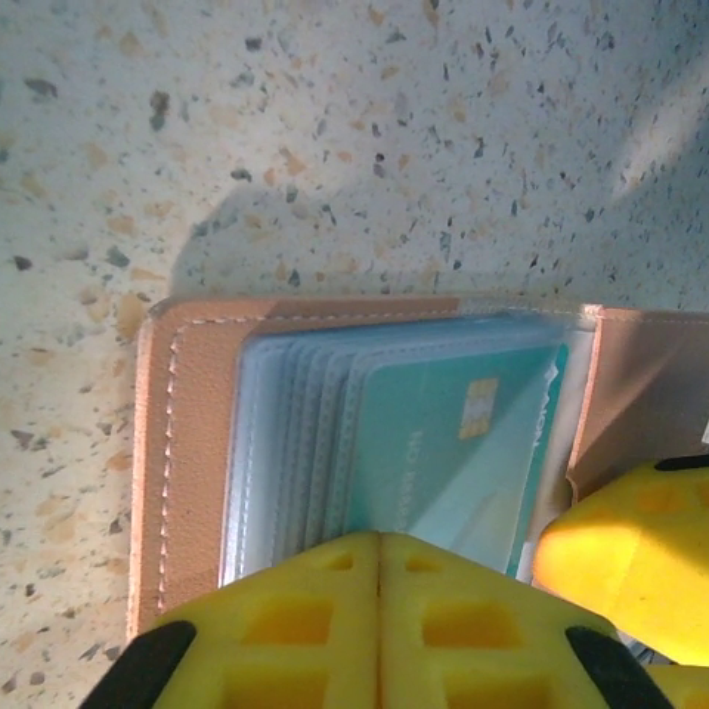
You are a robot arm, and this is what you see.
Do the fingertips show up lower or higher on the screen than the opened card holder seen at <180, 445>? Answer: lower
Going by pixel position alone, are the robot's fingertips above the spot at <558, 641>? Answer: yes
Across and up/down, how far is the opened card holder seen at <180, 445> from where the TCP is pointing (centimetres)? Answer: left 2.6, then up 2.7
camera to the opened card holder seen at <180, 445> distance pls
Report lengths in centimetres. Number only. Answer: 7.6
